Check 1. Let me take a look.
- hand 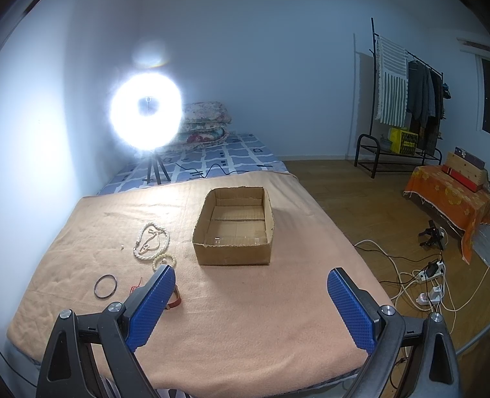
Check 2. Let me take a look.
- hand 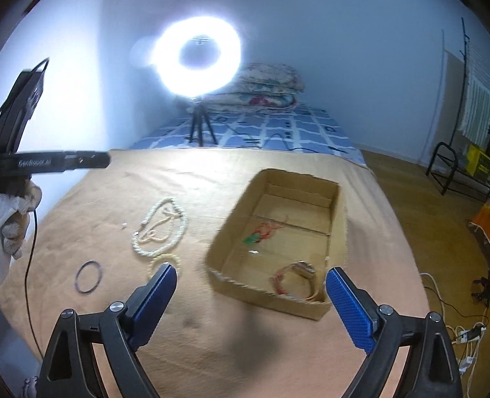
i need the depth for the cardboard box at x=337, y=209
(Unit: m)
0.34 m
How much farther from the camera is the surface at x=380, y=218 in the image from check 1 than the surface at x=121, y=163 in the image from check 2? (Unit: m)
0.47 m
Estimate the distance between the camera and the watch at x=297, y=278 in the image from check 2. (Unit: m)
0.27 m
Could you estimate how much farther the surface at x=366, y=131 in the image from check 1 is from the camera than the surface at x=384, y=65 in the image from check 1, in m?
0.75 m
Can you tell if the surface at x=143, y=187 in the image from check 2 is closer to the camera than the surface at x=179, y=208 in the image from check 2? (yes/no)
no
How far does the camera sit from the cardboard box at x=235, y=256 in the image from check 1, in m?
0.40 m
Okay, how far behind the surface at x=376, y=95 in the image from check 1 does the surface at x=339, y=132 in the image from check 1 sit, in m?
0.55 m
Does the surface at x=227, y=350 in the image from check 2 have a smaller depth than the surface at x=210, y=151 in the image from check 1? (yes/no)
yes
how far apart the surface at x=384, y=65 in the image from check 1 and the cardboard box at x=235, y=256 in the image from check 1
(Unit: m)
2.14 m
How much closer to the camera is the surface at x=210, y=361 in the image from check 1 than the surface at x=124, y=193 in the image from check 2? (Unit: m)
0.23 m
